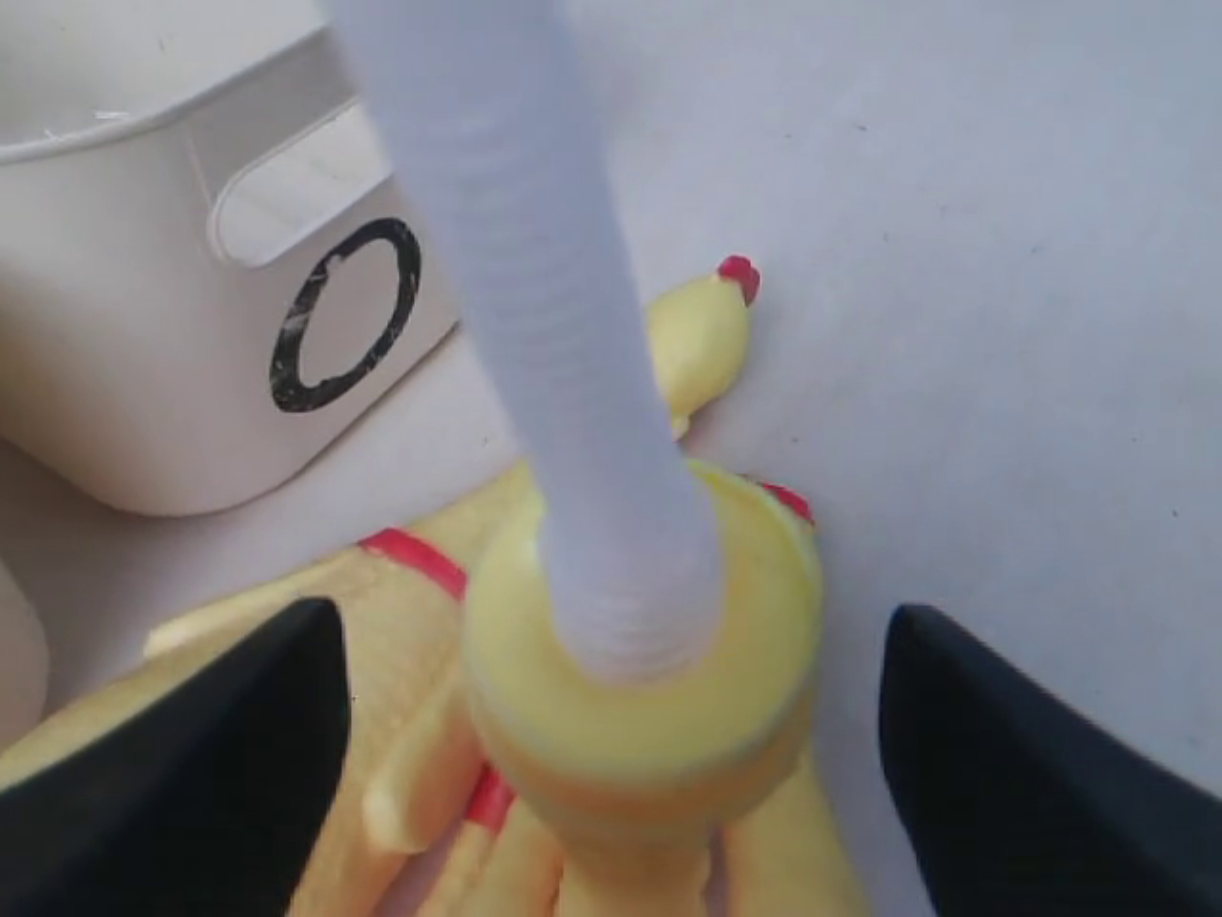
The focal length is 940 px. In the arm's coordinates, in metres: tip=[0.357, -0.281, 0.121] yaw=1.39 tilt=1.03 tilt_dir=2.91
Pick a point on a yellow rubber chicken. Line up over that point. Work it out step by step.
Yellow rubber chicken: at (417, 772)
Spot straight below the gripper: (621, 666)
Offset right in the image ≈ -0.035 m
Offset up in the image ≈ 0.016 m (as if seen from straight overhead; perspective puts the point's pixel below the landing spot)
Image right, in the arm's axes = (cos(yaw), sin(yaw)) = (cos(1.39), sin(1.39)) = (0.180, 0.984)
Image up, in the arm's axes = (-sin(yaw), cos(yaw)) = (-0.984, 0.180)
Move = offset right × image right + offset up × image up = -0.035 × (0.180, 0.984) + 0.016 × (-0.984, 0.180) = (-0.022, -0.032) m
New position = tip + move = (0.357, -0.281) + (-0.022, -0.032) = (0.335, -0.313) m
Distance to move = √((-0.022)² + (-0.032)²) = 0.039 m
Already lined up (within 0.02 m)? 0.039 ≥ 0.02, so no
